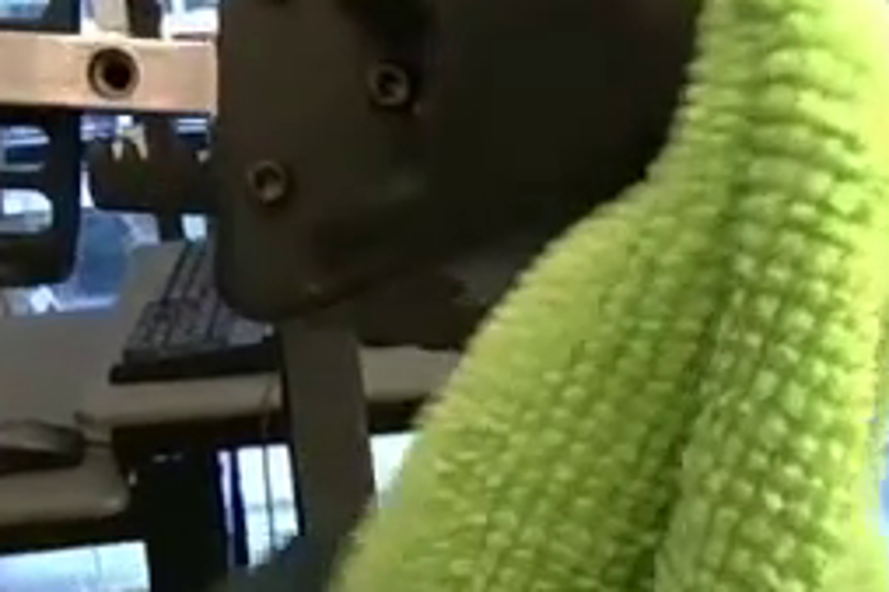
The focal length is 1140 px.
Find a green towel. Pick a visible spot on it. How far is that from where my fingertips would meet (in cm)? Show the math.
Where the fingertips would meet: pixel (506, 574), depth ≈ 10.9 cm
Green towel: pixel (610, 586), depth ≈ 7.9 cm
Ahead = object depth − fingertip depth = 7.9 − 10.9 = -3.0 cm
Right of the fingertips ≈ 0.4 cm
Down from the fingertips ≈ -0.4 cm
Distance = √(ahead² + right² + down²) = √((-3.0)² + 0.4² + (-0.4)²) = 3.1 cm
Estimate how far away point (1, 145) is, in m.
0.161
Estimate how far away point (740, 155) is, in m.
0.076
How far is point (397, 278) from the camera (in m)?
0.140
